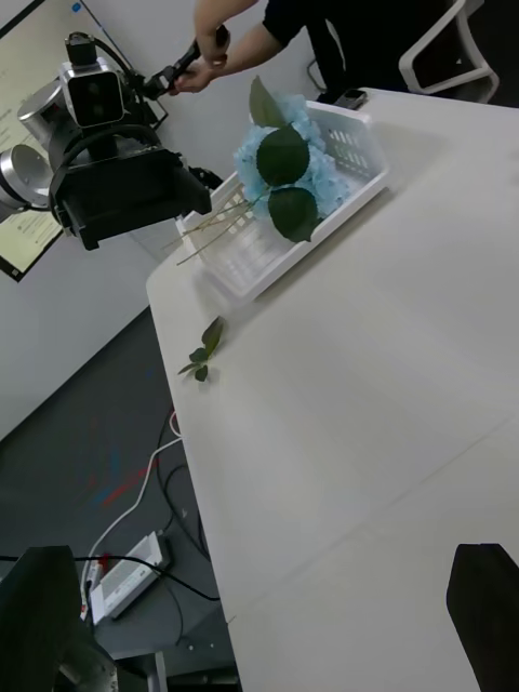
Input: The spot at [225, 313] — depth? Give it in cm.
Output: 81.9 centimetres
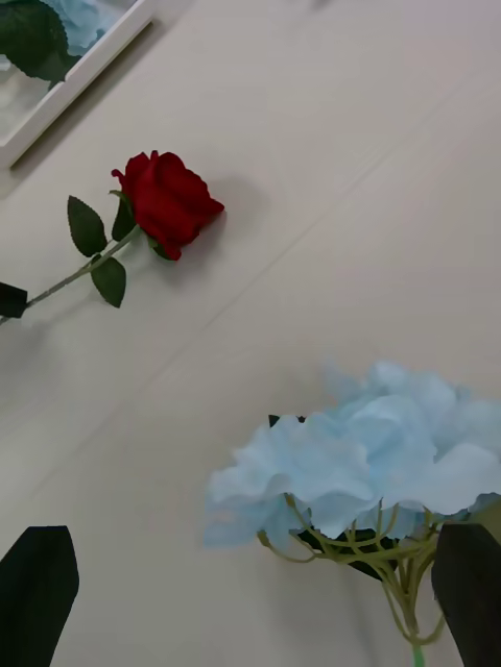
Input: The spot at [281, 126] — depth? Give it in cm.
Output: 38.1 centimetres
